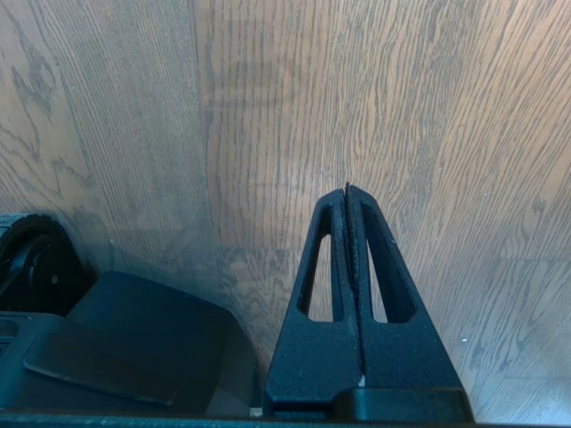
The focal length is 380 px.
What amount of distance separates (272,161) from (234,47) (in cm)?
12.2

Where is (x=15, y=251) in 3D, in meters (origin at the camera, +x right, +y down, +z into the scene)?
(-0.280, 0.039, 0.412)

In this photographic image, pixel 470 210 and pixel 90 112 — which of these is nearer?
pixel 90 112

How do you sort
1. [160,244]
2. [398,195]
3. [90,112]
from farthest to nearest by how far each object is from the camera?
[160,244] > [398,195] > [90,112]

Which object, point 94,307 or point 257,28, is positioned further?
point 94,307

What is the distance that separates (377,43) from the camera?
0.345 metres

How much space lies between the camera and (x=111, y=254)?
51.9 centimetres

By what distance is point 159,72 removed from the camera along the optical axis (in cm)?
37.3

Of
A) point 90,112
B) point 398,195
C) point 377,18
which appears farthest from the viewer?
point 398,195

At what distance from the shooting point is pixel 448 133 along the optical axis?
0.394m

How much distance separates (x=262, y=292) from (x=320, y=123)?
268 mm

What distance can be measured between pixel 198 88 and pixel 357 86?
15.6 cm

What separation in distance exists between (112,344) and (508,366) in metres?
0.647

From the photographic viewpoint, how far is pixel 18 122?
1.352 feet

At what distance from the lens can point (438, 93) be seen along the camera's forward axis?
0.370 metres

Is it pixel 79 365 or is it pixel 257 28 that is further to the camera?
pixel 257 28

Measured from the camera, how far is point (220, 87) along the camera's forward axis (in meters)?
0.379

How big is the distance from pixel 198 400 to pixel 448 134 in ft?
1.214

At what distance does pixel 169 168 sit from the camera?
43.6 centimetres

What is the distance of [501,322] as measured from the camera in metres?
0.574

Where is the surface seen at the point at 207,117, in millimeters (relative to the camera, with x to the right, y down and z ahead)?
(-80, -100, 398)

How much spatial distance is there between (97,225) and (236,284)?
0.193 metres

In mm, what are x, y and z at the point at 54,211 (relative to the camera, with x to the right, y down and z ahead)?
(-281, -3, 481)
